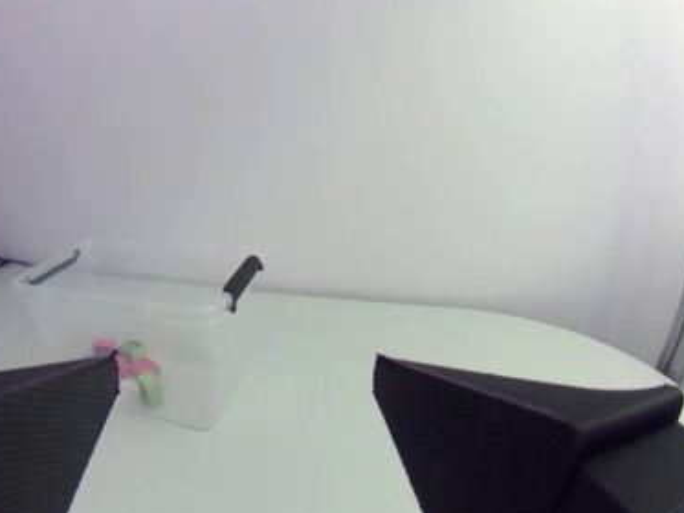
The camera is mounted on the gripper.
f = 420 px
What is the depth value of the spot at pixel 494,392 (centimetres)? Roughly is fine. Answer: It's 6 cm away.
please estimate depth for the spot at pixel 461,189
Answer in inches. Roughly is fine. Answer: Its depth is about 28 in.
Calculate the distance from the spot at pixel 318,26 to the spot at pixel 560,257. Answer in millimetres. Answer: It's about 610 mm.
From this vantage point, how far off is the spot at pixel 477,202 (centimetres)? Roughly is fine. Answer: 72 cm, roughly.
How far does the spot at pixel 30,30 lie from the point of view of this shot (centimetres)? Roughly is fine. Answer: Estimated at 62 cm.
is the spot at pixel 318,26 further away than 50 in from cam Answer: no
